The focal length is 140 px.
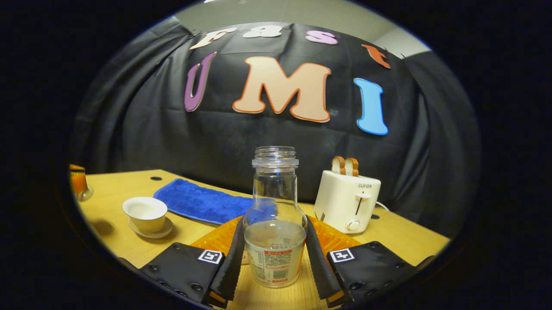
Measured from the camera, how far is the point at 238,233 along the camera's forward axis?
0.322ft

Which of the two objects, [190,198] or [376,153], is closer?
[190,198]

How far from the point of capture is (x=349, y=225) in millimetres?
255

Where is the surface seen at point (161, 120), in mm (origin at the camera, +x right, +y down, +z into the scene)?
(-607, -227, 514)

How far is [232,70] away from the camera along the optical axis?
483mm

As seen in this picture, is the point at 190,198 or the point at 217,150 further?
the point at 217,150

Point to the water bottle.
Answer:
[274, 224]

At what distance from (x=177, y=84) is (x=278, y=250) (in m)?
0.87

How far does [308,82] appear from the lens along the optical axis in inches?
18.09

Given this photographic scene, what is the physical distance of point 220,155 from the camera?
0.52 metres

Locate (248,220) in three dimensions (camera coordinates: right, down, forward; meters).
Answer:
(-0.025, 0.061, 0.106)

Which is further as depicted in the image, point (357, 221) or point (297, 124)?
point (297, 124)

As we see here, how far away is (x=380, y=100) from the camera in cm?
45.0

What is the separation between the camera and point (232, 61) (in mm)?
482

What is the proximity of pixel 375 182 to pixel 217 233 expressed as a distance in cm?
32.0

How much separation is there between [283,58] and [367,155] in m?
0.60

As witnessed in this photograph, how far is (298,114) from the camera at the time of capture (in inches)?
18.52

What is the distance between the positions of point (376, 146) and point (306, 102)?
0.35 meters
